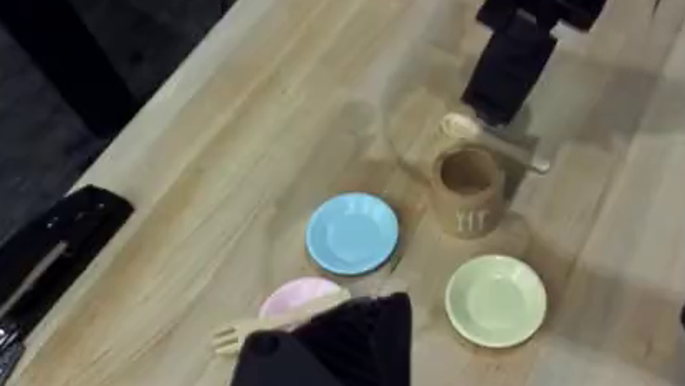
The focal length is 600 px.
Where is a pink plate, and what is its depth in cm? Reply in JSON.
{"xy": [305, 289], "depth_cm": 49.4}
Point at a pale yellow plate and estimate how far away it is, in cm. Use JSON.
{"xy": [495, 289], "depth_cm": 48.9}
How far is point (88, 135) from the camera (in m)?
1.720
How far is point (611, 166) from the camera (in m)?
0.541
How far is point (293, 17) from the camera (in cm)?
65.3
